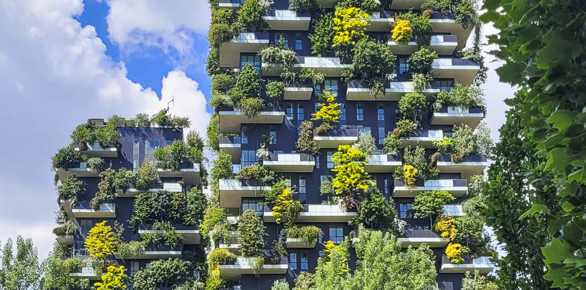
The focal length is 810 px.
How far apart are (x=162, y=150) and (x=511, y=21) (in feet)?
188

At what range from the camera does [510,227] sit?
16.1 metres

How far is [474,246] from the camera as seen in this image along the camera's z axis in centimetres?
5181

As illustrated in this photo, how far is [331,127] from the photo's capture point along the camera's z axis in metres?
53.7

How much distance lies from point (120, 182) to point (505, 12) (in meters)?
56.1

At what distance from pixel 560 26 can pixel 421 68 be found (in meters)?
48.4

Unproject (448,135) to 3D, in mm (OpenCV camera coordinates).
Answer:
(10610, -631, 55656)

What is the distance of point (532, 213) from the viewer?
841cm

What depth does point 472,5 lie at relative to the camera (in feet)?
187

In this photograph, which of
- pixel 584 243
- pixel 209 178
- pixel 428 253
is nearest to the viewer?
pixel 584 243

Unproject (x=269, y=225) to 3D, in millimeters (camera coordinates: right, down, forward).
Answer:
(-1542, 5206, 52812)

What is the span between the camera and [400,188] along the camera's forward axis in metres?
52.9

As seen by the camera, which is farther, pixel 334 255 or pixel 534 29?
pixel 334 255

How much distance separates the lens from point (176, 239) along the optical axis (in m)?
59.9

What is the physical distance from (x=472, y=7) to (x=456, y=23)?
1.60m

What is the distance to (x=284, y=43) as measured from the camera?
56.3m

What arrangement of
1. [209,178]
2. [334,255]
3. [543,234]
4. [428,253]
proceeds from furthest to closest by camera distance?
[209,178] → [428,253] → [334,255] → [543,234]

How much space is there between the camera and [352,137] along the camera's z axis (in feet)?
177

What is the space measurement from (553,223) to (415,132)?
46.4 meters

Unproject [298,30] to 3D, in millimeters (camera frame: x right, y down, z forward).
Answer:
(371, -7995, 56906)

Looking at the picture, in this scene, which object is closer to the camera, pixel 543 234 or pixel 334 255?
pixel 543 234

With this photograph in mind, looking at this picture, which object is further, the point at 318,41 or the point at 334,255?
the point at 318,41

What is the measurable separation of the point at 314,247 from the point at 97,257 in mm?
18362
